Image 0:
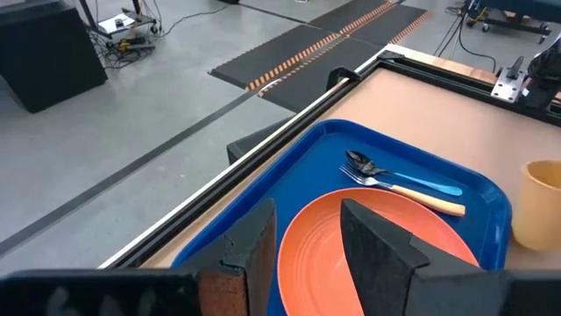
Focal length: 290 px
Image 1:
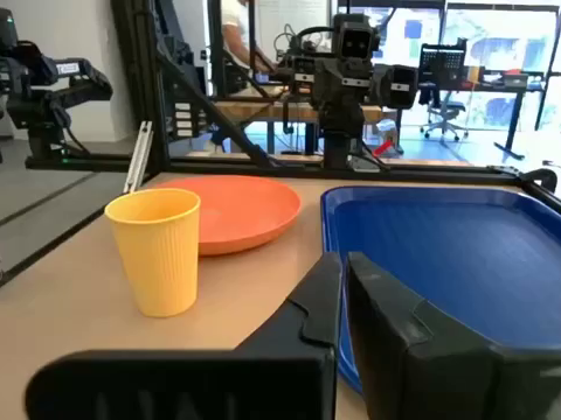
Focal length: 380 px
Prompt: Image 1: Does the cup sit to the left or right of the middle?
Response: Left.

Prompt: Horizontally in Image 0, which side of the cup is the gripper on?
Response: Left.

